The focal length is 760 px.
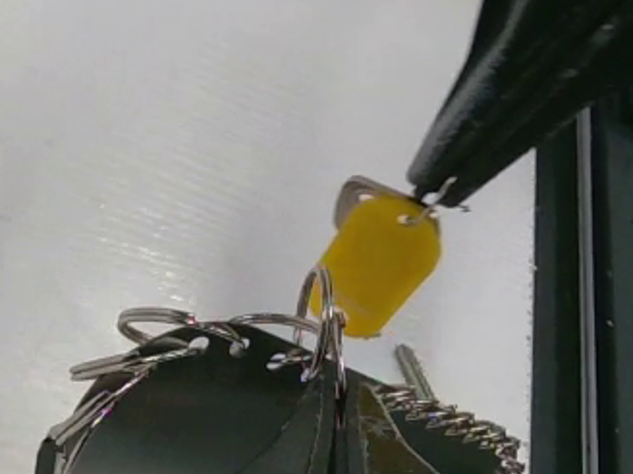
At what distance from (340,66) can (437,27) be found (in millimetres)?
65

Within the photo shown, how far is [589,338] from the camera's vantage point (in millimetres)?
311

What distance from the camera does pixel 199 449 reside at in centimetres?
14.7

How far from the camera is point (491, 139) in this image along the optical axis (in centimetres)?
14.3

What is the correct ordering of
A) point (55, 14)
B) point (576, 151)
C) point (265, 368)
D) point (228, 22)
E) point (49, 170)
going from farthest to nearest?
point (576, 151) > point (228, 22) > point (55, 14) > point (49, 170) > point (265, 368)

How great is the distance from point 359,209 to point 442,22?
23.2 centimetres

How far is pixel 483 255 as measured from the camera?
0.307 meters

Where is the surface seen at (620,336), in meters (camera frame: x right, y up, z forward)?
(0.127, -0.042, 0.310)

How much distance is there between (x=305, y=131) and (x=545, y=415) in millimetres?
145

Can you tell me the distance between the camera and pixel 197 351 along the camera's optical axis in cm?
14.1

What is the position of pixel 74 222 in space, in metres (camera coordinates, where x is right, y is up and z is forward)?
(-0.079, 0.004, 0.253)

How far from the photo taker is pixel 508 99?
13.6 centimetres

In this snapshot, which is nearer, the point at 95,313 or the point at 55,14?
the point at 95,313

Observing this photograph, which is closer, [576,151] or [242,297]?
[242,297]

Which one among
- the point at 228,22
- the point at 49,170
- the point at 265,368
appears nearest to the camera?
the point at 265,368

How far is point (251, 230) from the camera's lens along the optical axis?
0.275m

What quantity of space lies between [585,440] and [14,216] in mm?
222

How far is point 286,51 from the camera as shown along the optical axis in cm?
32.4

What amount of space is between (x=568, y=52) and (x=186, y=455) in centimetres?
10.1

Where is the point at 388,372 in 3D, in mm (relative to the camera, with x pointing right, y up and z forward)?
(26, -48, 265)

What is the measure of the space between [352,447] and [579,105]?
0.072 metres

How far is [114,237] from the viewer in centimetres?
25.5

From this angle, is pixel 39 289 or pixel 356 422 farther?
pixel 39 289
